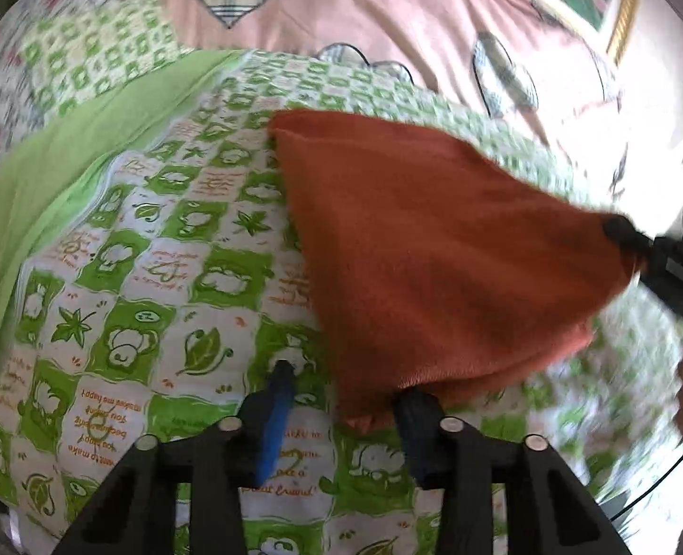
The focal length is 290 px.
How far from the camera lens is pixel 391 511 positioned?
9.8cm

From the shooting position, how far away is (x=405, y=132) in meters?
0.292

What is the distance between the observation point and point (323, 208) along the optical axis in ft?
0.586

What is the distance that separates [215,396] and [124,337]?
58 millimetres

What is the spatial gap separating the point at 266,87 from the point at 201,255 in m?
0.344

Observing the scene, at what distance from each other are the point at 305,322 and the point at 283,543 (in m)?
0.111

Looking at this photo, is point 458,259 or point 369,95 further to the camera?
point 369,95

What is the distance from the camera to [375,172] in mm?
212

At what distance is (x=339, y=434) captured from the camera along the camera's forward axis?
118mm

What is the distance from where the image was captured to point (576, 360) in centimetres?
18.7

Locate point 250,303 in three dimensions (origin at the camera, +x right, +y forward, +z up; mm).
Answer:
(-49, 152, -14)

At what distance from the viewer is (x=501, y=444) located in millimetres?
66

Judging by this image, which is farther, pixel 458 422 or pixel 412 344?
pixel 412 344

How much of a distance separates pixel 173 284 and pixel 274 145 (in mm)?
194

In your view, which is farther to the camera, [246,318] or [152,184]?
[152,184]

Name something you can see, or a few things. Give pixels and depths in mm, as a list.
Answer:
- green-and-white checked bedspread (157, 278): 144 mm
- rust-orange fleece garment (432, 259): 147 mm

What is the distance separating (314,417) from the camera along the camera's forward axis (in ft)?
0.395

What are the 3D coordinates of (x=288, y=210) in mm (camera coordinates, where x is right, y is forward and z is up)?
(-40, 213, 50)
